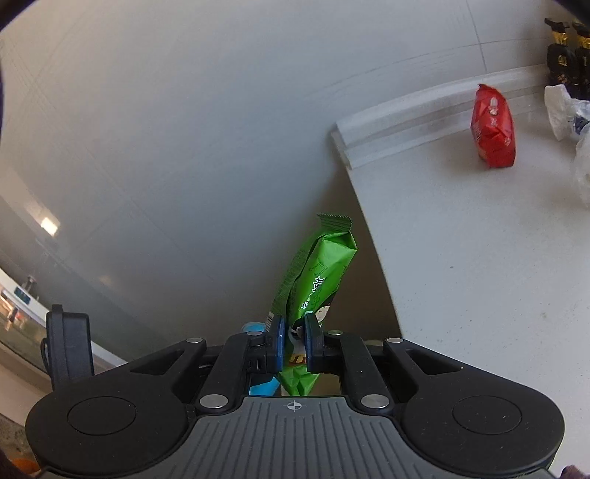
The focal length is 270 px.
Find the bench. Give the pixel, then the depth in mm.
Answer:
[479, 258], 199 mm

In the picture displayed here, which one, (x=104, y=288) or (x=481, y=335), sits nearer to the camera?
(x=481, y=335)

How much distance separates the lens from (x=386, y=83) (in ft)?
0.967

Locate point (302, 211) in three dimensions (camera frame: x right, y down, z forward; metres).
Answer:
(0.011, -0.078, 0.451)

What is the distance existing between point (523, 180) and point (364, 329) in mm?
605

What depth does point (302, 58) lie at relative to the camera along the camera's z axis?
0.897ft

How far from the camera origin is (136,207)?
0.425 meters

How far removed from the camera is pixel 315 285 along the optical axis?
0.130 m

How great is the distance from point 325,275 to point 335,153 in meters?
0.294

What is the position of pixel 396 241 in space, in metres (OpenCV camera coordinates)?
(0.099, -0.017, 0.255)

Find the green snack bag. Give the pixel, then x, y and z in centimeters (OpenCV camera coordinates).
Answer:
(316, 272), at (1.0, 0.7, 13.0)

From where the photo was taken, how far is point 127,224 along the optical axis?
0.452 m

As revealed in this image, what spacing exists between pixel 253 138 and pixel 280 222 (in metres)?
0.158

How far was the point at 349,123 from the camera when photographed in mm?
334

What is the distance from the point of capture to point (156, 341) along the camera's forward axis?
794 mm

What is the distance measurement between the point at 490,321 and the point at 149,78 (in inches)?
18.20

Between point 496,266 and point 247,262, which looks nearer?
point 496,266

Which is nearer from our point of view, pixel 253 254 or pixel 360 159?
pixel 360 159

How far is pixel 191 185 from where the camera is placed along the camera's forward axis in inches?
15.90
